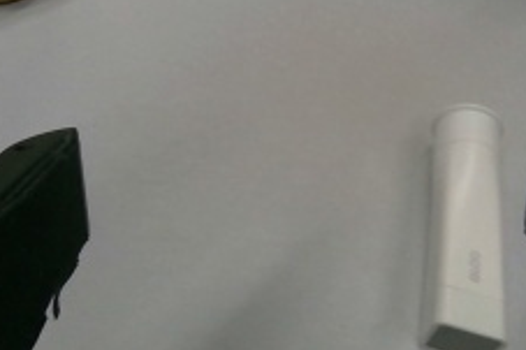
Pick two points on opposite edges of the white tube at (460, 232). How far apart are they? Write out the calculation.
True span ≈ 2.2 cm
Endpoints: (427, 232), (501, 232)
Span in pixels = 501 - 427 = 74 px
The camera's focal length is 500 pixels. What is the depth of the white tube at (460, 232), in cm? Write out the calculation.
Depth = focal length · true span / span in pixels = 500 · 2.2 / 74 = 14.9 cm
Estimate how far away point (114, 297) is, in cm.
16.0
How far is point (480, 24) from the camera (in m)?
0.28
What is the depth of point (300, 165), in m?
0.20
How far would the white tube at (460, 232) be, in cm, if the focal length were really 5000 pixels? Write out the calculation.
Depth = focal length · true span / span in pixels = 5000 · 2.2 / 74 = 148.6 cm
